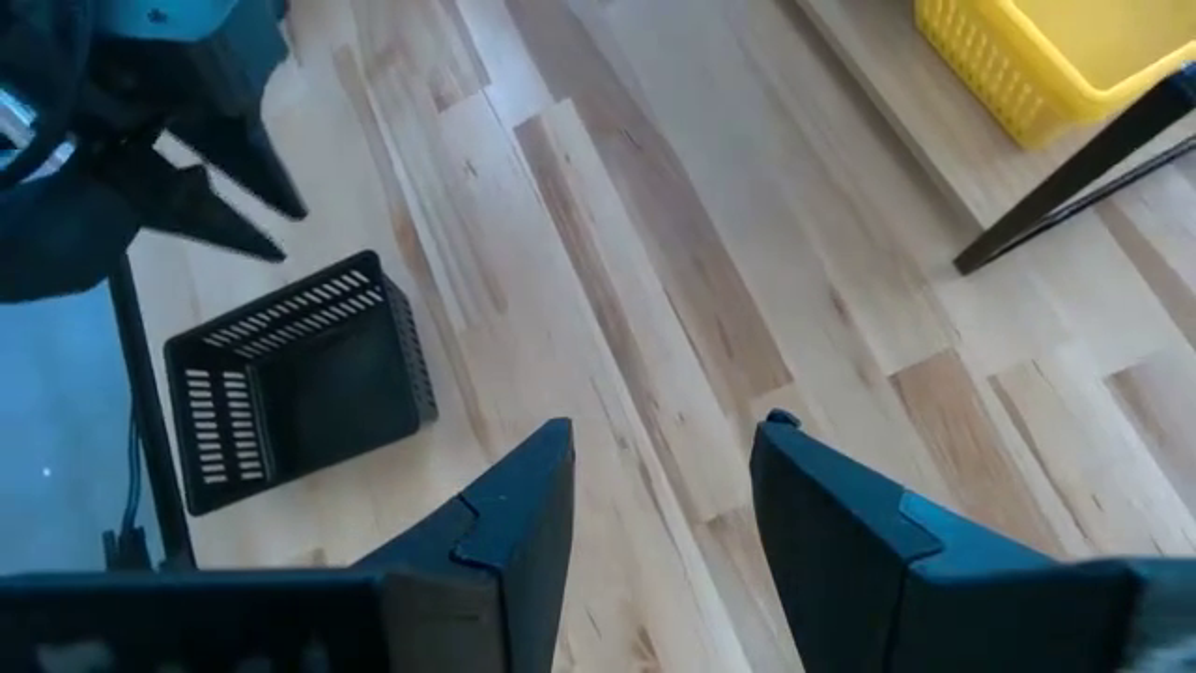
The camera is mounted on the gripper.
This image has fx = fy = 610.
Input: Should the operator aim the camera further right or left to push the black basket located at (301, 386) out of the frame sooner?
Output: right
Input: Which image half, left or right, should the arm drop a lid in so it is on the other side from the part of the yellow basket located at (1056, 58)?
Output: left
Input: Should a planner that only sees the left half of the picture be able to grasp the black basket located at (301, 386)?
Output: yes
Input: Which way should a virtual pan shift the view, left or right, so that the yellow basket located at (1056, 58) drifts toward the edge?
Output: left
